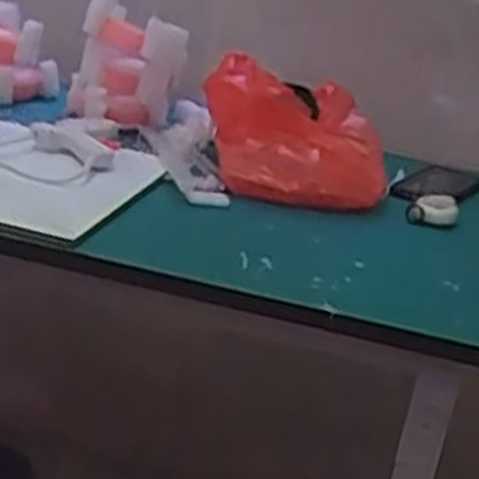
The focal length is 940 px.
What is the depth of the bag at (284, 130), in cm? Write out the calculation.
Edges: (213, 138), (379, 138)
Actual size ≈ 20.2 cm
Size in the image = 379 - 213 = 166 px
Depth = focal length · actual size / size in the image = 940 · 20.2 / 166 = 114.4 cm
